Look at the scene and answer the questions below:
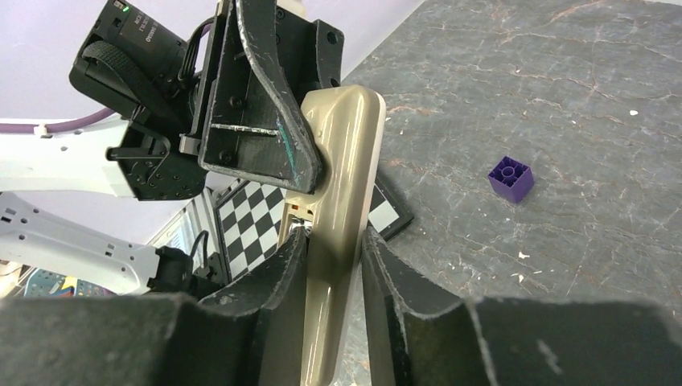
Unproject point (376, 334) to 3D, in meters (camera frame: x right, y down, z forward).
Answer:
(0.009, 0.035, 0.088)

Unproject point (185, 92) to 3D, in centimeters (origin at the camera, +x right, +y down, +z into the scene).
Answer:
(-11.4, -7.5, 25.5)

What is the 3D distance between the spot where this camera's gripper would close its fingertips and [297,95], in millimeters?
99

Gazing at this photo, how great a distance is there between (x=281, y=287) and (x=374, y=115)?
0.083 m

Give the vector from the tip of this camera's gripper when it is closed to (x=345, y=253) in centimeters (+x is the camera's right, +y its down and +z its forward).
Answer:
(0.4, 0.7, -0.9)

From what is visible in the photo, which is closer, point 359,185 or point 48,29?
point 359,185

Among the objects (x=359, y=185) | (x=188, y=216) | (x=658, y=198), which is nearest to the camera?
(x=359, y=185)

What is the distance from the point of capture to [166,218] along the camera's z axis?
81.3cm

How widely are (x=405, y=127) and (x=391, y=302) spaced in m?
0.516

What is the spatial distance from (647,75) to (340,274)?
0.465m

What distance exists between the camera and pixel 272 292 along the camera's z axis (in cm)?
8.0

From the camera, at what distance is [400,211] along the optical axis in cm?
46.3

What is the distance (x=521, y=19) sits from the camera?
53.9 centimetres

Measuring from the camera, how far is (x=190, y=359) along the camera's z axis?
37 mm

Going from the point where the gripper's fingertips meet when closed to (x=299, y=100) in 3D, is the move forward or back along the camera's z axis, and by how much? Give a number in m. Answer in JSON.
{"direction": "forward", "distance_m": 0.056}

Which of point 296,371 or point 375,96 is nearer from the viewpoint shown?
point 296,371

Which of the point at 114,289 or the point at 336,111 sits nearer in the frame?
the point at 336,111

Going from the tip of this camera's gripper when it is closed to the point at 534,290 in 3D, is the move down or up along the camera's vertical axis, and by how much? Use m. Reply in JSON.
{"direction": "down", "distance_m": 0.082}

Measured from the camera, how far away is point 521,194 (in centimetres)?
39.4

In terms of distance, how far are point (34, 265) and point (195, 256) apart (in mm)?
293

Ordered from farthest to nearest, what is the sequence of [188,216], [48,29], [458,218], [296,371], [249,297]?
[188,216]
[48,29]
[458,218]
[296,371]
[249,297]

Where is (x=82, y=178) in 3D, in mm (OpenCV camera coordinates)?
(-218, -13, 292)

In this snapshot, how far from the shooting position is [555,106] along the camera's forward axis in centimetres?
43.7

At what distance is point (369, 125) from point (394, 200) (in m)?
0.344

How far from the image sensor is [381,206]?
0.483 metres

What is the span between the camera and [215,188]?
0.816 metres

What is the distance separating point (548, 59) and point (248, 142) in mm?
476
